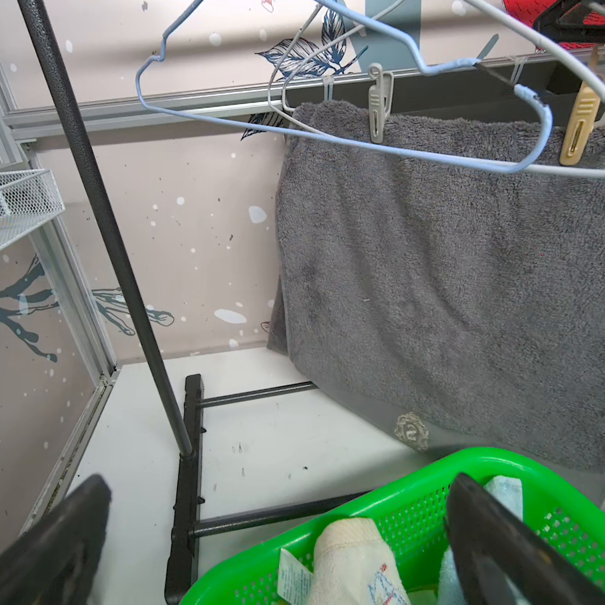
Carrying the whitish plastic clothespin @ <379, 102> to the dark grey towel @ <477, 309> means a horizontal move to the right in the frame.
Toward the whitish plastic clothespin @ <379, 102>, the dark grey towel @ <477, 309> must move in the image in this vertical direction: up.
